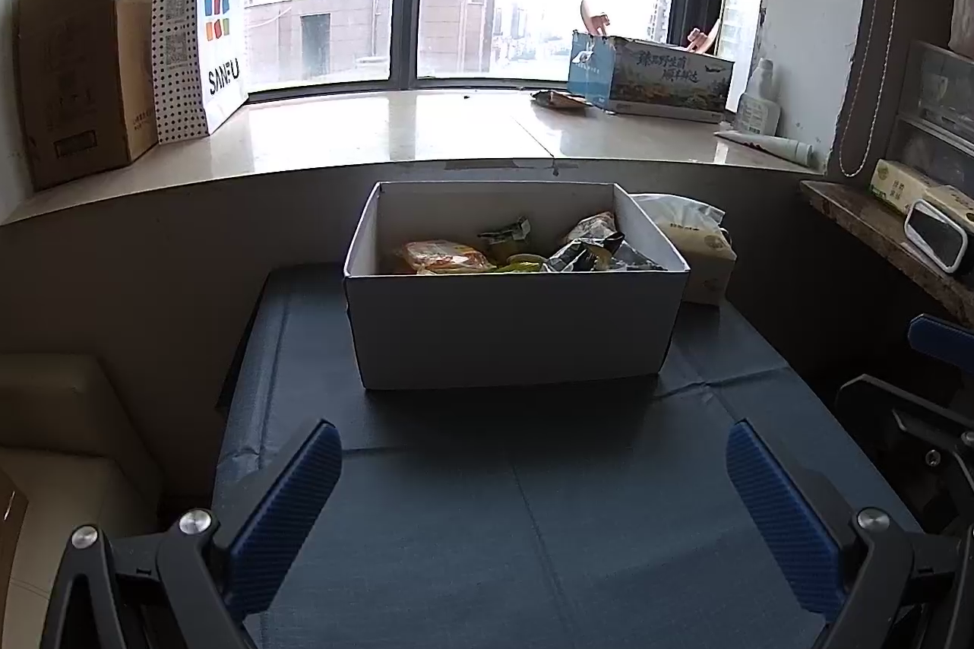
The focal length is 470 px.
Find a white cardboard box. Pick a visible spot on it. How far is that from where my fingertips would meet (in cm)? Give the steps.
Where the fingertips would meet: pixel (537, 407), depth ~ 13.1 cm
White cardboard box: pixel (513, 326), depth ~ 38.8 cm
Ahead = object depth - fingertip depth = 38.8 - 13.1 = 25.7 cm
Right of the fingertips ~ -2.1 cm
Down from the fingertips ~ -0.1 cm
Distance = sqrt(ahead**2 + right**2 + down**2) = sqrt(25.7**2 + (-2.1)**2 + (-0.1)**2) = 25.8 cm
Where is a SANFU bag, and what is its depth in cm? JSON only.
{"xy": [201, 26], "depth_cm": 55.5}
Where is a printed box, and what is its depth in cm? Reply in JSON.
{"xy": [648, 75], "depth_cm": 87.8}
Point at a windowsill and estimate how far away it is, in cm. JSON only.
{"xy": [395, 132], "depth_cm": 65.5}
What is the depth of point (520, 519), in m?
0.31
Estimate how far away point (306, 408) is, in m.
0.37
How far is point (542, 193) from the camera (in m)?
0.55
